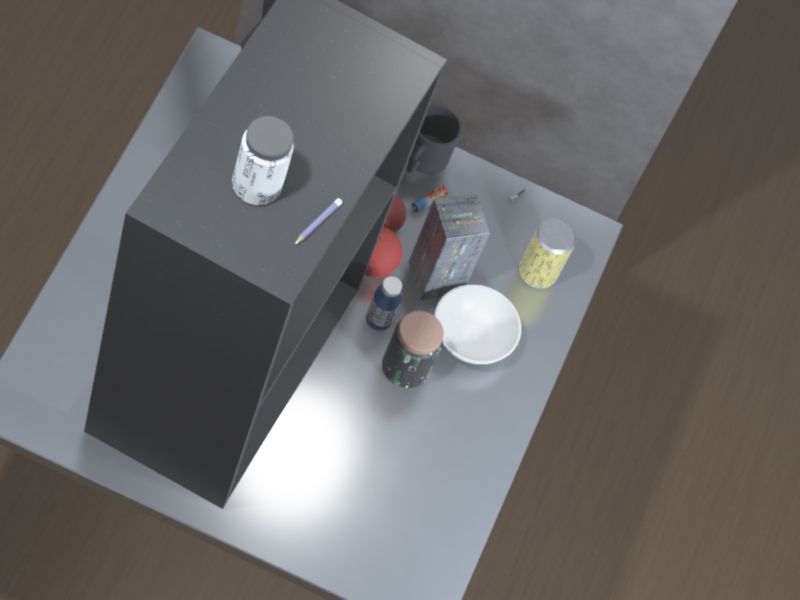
direct distance the bottle at <384, 304>–the spot at <541, 454> (meters): 1.03
straight-line distance the pen at <319, 220> to the jar at <263, 160> (meters): 0.13
the bottle at <384, 304> depth (meters): 3.60
the jar at <263, 160> camera distance (meters): 2.88
range to the mug at <435, 141> (meters): 3.87
the pen at <319, 220> depth (from camera) (meters): 2.97
the spot at <741, 370> z-depth (meters): 4.73
